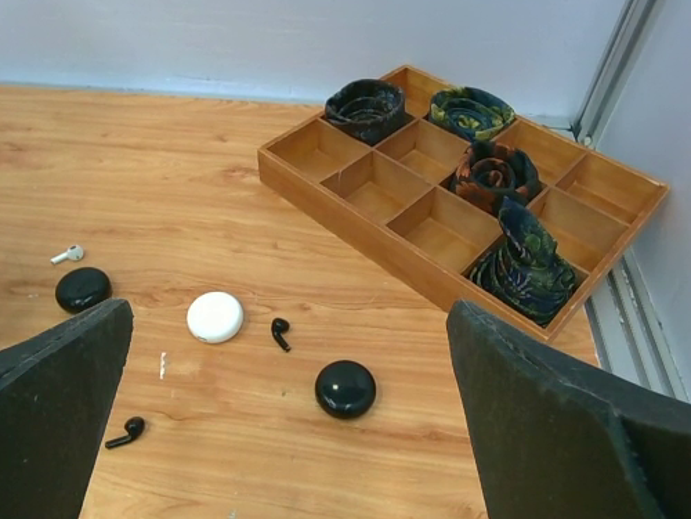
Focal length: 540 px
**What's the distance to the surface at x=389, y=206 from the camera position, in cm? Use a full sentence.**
The camera is separated from the surface at x=389, y=206 by 59.1cm.

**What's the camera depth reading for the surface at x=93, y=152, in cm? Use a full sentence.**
Looking through the camera, the surface at x=93, y=152 is about 63.5cm away.

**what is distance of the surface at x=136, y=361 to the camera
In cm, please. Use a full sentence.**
The image puts the surface at x=136, y=361 at a depth of 45.4cm.

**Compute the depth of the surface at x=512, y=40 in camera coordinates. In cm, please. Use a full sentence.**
The surface at x=512, y=40 has a depth from the camera of 68.0cm.

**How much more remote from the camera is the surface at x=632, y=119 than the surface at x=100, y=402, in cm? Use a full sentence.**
Along the optical axis, the surface at x=632, y=119 lies beyond the surface at x=100, y=402 by 52.5cm.

